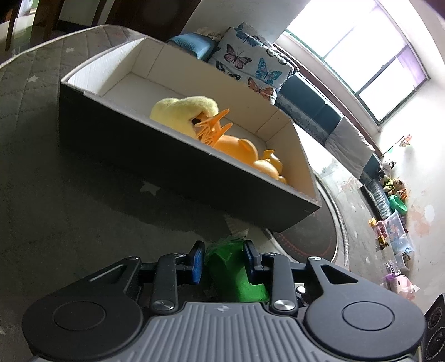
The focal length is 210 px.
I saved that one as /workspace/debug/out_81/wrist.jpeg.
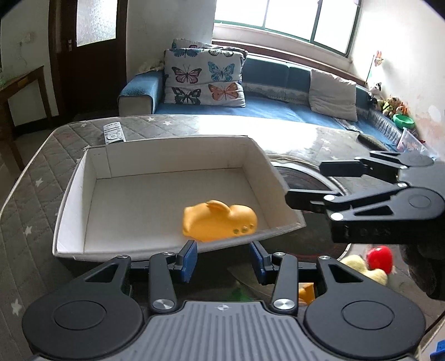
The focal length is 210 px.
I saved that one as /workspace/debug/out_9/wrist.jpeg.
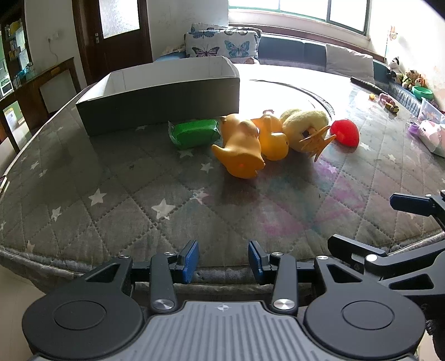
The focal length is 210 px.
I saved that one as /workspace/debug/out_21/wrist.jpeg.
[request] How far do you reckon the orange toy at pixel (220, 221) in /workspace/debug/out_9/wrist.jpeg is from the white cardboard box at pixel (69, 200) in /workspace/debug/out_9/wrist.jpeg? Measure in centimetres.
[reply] Just about 19.1 centimetres.
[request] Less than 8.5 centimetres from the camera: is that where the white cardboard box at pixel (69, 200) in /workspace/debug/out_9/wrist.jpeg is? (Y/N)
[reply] N
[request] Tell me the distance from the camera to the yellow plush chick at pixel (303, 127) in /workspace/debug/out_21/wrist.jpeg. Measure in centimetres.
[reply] Around 22.8 centimetres.
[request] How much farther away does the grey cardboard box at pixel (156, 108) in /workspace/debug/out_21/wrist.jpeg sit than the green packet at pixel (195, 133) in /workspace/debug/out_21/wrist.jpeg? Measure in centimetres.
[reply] Around 4.9 centimetres, I think.
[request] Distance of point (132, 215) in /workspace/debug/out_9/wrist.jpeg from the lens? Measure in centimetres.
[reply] The camera is 27.9 centimetres from point (132, 215) in /workspace/debug/out_9/wrist.jpeg.
